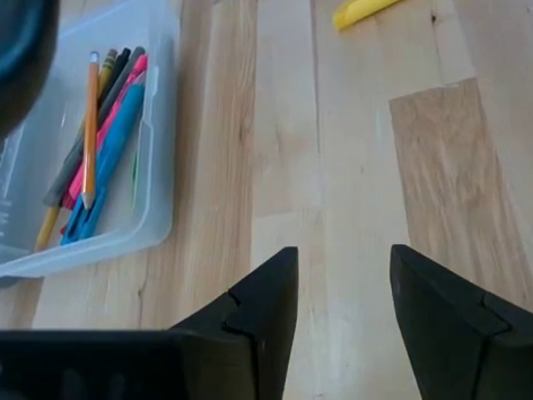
Rotating the image by a full turn, which half holds the pink pen at (73,196), left or right? left
Nudging the pink pen at (73,196) so it sits nearer the image's vertical centre line means moving it which way, left or right? right
Suppose the photo is turned upside down. Does the pink pen at (73,196) end up nearer the bottom than the orange pencil at (90,122)? no
